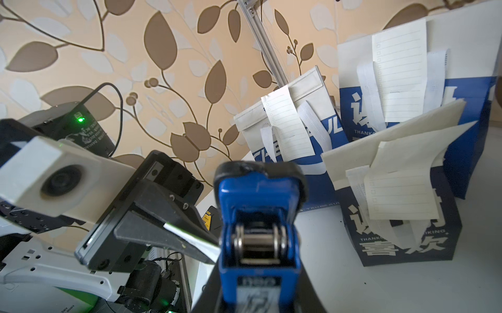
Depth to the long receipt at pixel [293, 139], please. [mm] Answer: About 354 mm from the camera.
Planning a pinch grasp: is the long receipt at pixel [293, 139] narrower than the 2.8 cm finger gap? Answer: no
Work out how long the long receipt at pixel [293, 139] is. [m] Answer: About 0.134 m.
